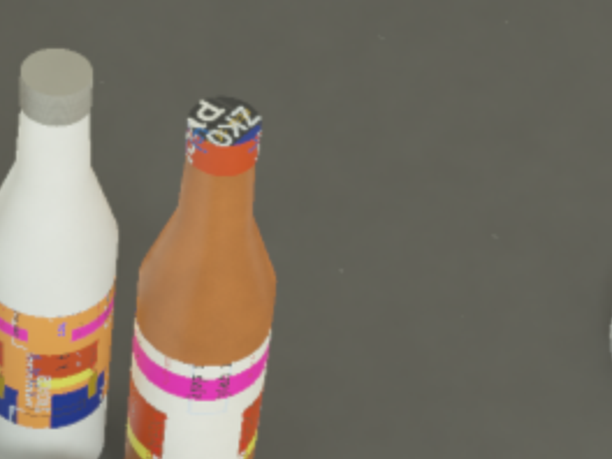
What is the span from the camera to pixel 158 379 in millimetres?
1074

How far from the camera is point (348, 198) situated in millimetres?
1312

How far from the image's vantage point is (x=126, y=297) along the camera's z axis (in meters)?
1.243

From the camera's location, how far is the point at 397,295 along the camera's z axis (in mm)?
1264

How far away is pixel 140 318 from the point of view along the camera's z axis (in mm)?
1067
